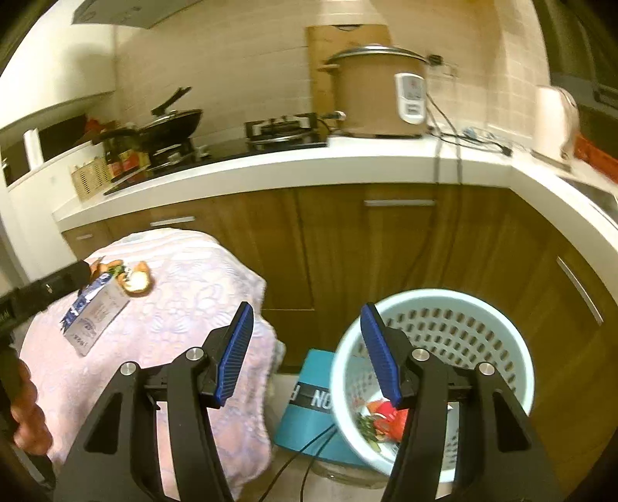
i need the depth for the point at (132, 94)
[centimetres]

75 centimetres

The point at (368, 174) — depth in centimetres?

38 centimetres

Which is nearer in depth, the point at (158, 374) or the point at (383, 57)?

the point at (158, 374)

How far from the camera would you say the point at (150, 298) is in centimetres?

30 centimetres

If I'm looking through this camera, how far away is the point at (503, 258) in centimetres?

41 centimetres

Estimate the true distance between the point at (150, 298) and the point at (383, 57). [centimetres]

65 centimetres

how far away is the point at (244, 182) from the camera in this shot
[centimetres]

42 centimetres

